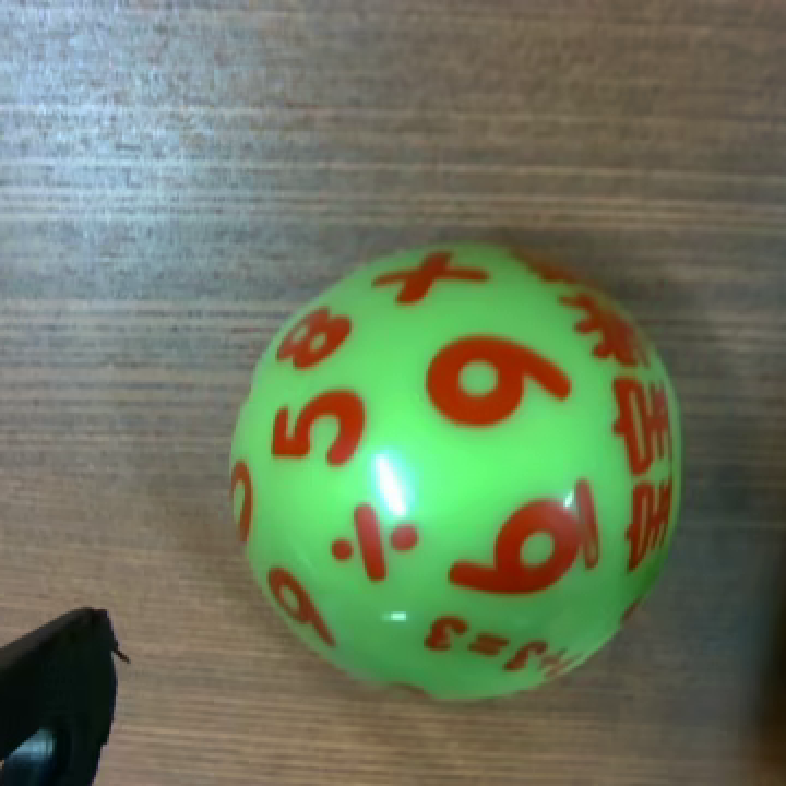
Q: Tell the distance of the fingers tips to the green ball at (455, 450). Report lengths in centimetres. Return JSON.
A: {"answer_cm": 3.3}
